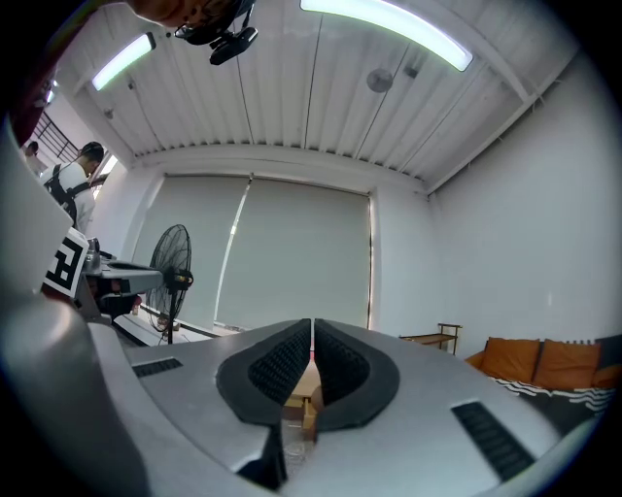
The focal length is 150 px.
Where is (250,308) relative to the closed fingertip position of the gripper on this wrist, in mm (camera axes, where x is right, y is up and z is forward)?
(-701, -606, 1318)

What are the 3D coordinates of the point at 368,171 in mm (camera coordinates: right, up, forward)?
(722, 1044, 1839)

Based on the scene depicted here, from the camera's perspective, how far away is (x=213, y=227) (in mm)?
1590

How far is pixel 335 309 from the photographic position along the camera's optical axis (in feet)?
5.145

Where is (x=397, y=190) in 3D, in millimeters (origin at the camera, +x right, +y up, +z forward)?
(1222, 842, 1966)

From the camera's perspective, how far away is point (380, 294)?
1489mm

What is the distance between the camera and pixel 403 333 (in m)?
1.393

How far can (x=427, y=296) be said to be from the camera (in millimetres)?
1565

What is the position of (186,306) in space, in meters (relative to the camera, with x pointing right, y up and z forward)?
(-1.497, -0.686, 1.289)

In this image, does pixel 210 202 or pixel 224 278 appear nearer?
pixel 224 278

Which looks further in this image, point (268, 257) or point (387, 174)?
point (387, 174)

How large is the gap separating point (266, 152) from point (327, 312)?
213.7 centimetres

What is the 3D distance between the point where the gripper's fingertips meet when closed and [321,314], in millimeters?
1584

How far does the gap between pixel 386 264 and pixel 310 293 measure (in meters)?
0.923

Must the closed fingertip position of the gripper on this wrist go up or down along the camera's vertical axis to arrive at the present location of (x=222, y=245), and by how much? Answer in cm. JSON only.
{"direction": "up", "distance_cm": 7.1}

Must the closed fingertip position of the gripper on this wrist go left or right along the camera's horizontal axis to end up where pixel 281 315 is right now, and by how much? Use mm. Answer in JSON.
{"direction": "left", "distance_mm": 368}

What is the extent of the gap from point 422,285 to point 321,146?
2231 mm

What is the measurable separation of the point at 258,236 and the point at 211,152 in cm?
145.9

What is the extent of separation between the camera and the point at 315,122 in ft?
4.645

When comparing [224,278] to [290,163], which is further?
[290,163]

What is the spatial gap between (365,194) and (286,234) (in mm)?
1312

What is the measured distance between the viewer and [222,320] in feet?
4.364

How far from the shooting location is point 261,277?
5.035 feet

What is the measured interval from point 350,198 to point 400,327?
5.852 feet

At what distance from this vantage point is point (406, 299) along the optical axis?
1.511 meters
